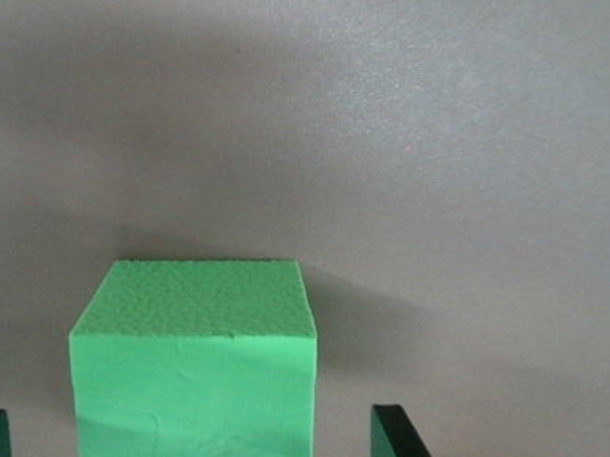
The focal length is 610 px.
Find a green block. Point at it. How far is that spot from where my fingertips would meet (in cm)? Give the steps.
Where the fingertips would meet: at (191, 418), depth ~ 16.4 cm
Green block: at (193, 351), depth ~ 14.6 cm
Ahead = object depth - fingertip depth = 14.6 - 16.4 = -1.8 cm
Right of the fingertips ~ 0.2 cm
Down from the fingertips ~ -2.3 cm
Straight-line distance = sqrt(ahead**2 + right**2 + down**2) = sqrt((-1.8)**2 + 0.2**2 + (-2.3)**2) = 2.9 cm
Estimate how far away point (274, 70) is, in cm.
18.5
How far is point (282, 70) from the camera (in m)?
0.18
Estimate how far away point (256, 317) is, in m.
0.16
